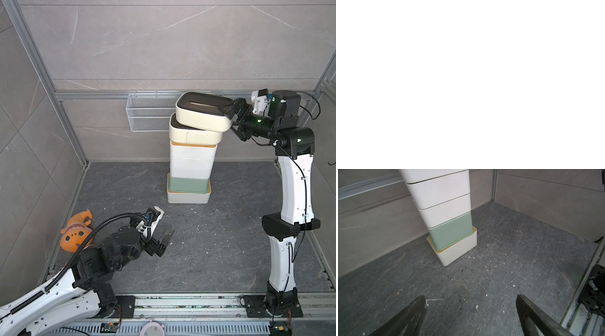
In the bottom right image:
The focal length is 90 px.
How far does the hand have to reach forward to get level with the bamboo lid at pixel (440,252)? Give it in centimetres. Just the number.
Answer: 27
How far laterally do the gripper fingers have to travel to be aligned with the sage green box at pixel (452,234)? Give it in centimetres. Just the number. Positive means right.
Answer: -8
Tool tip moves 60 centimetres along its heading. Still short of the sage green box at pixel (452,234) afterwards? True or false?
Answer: false
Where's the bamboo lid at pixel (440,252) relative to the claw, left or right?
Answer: left
